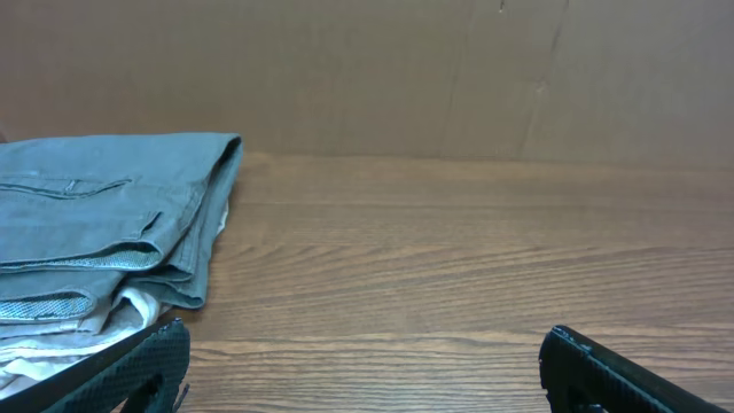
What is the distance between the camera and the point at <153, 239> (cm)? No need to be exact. roughly 25 cm
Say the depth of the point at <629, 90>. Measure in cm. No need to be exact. roughly 61 cm
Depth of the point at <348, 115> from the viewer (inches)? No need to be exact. roughly 23 in
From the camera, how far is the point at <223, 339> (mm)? roughly 288 mm
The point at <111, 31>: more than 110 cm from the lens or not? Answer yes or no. no
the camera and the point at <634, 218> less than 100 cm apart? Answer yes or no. yes
